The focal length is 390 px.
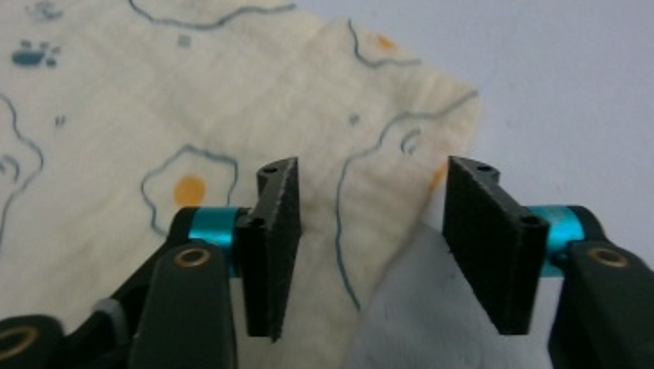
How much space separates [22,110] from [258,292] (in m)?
0.118

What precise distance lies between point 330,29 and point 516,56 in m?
0.069

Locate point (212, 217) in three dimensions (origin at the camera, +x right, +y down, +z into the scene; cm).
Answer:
(-2.3, 0.7, 7.9)

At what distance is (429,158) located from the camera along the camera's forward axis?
0.120 m

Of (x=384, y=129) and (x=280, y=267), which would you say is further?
(x=384, y=129)

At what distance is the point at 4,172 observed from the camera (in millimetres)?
121

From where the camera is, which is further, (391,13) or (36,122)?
(391,13)

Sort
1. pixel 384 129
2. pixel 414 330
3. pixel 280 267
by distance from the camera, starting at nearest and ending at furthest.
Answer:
pixel 280 267 < pixel 414 330 < pixel 384 129

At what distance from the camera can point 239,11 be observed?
15.2 centimetres

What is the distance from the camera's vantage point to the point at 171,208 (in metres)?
0.098

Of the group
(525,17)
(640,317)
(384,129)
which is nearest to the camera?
(640,317)

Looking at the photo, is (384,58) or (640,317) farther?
(384,58)

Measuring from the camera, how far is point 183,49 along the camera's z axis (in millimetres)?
143

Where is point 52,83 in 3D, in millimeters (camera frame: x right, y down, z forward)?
(-97, -36, 137)

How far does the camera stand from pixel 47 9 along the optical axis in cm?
15.5

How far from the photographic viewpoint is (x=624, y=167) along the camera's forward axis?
117 millimetres

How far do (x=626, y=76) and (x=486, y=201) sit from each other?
0.103m

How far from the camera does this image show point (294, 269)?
0.106 m

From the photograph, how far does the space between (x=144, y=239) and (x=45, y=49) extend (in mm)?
100

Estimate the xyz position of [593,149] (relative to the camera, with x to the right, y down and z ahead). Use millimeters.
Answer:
(84, -11, 120)

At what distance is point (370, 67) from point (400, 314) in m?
0.084

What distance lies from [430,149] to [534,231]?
0.194 ft

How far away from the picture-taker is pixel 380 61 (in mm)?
139
